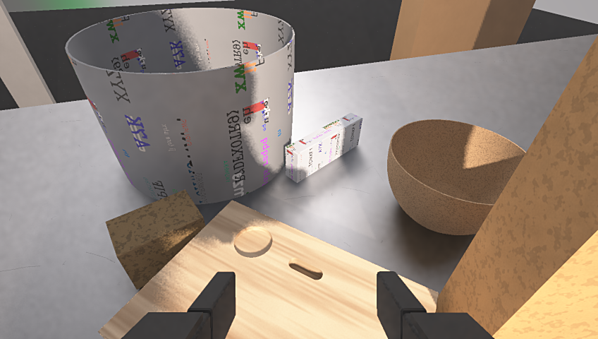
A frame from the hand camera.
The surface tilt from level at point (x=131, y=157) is 88 degrees.
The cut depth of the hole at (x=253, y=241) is 0.5 centimetres.
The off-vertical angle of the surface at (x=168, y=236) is 1 degree.
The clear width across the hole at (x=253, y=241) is 2.8 centimetres.
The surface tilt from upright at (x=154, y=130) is 1 degree.
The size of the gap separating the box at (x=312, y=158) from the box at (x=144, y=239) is 10.8 centimetres.
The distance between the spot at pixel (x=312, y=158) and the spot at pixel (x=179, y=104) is 14.7 centimetres.
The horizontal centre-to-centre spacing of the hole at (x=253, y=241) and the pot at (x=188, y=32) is 19.0 centimetres.
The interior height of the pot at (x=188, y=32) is 13.1 centimetres.
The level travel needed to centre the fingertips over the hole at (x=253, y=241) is 7.6 centimetres.
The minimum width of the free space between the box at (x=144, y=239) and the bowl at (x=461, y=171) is 16.3 centimetres.
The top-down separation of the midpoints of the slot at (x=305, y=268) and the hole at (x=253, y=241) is 4.3 centimetres.
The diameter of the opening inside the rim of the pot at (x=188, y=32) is 20.1 centimetres.
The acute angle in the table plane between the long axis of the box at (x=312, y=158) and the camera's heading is 45 degrees.
